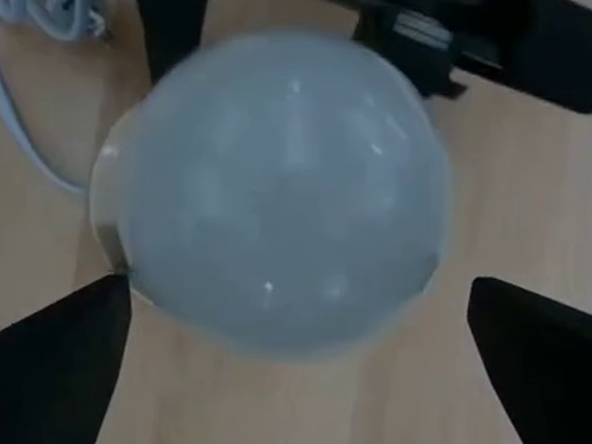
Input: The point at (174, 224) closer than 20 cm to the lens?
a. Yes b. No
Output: a. Yes
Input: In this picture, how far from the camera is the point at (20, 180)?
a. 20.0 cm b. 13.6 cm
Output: a. 20.0 cm
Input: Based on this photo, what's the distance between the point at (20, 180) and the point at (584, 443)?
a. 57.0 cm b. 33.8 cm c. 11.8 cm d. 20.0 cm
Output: d. 20.0 cm
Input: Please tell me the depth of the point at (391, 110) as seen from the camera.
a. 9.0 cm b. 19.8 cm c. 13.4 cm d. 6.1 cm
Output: a. 9.0 cm
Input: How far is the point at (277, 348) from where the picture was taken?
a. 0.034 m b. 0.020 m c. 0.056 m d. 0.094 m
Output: d. 0.094 m
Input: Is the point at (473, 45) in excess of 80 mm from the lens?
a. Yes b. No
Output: a. Yes
